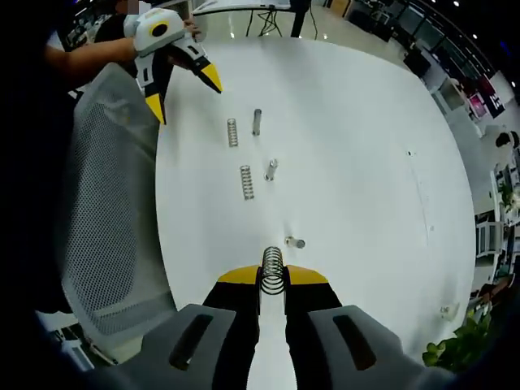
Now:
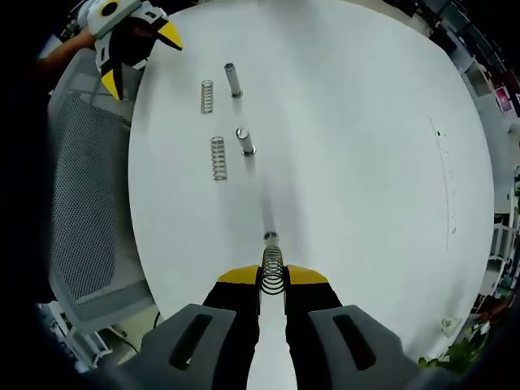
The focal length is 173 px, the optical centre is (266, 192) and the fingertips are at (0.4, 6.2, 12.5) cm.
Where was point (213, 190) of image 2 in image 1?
[242, 208]
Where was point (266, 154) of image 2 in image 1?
[282, 180]
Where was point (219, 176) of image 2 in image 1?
[248, 195]
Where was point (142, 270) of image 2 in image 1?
[167, 282]
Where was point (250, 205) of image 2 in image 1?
[272, 219]
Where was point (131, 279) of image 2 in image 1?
[155, 290]
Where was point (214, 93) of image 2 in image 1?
[237, 129]
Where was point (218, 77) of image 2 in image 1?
[239, 116]
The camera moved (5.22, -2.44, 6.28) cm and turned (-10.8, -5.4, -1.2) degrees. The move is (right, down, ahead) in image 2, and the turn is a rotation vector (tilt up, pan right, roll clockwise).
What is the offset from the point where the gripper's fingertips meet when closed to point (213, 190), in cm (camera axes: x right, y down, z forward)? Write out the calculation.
In image 1: (242, 208)
Lens distortion: small
With the camera's turn undone = (242, 208) rotated by (10.8, 5.4, 1.2) degrees = (259, 175)
Parallax in x = 259 - 213 = 46 px
Pixels from centre = 259 - 266 = -7 px
Depth = (focal length * move right - pixels from centre * move ahead) / parallax = (173 * 5.22 - (-7) * 6.28) / 46 = (903.06 - (-43.96)) / 46 = 947.02 / 46 = 20.6 cm
Right of the camera: about -6.6 cm
Down from the camera: about -0.2 cm
From the fingertips = (right, down, depth) - fingertips = (-6.6, -0.2, 20.6) - (0.4, 6.2, 12.5) = (-7.0, -6.4, 8.1) cm
Would closing now pinch that exact spot? no
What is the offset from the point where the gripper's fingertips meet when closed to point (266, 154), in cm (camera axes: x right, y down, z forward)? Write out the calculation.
In image 1: (282, 180)
Lens distortion: small
With the camera's turn undone = (282, 180) rotated by (10.8, 5.4, 1.2) degrees = (300, 147)
Parallax in x = 300 - 266 = 34 px
Pixels from centre = 300 - 266 = 34 px
Depth = (focal length * move right - pixels from centre * move ahead) / parallax = (173 * 5.22 - 34 * 6.28) / 34 = (903.06 - 213.52) / 34 = 689.54 / 34 = 20.3 cm
Right of the camera = (x - centre x) * depth / focal length = (266 - 266) * 20.3 / 173 = 0.0 cm
Down from the camera = (y - centre y) * depth / focal length = (154 - 192) * 20.3 / 173 = -4.5 cm
From the fingertips = (right, down, depth) - fingertips = (0.0, -4.5, 20.3) - (0.4, 6.2, 12.5) = (-0.4, -10.7, 7.8) cm
Would closing now pinch that exact spot? no
